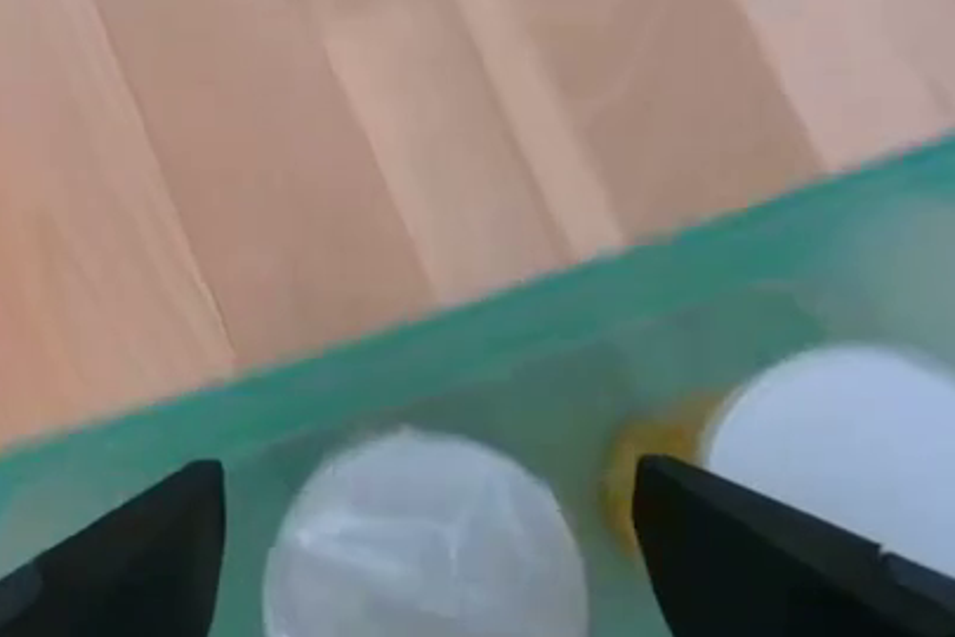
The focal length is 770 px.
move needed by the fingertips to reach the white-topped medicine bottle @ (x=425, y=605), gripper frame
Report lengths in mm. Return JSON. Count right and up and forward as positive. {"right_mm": -3, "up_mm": -9, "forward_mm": -12}
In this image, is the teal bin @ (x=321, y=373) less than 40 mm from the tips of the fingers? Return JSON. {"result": false}
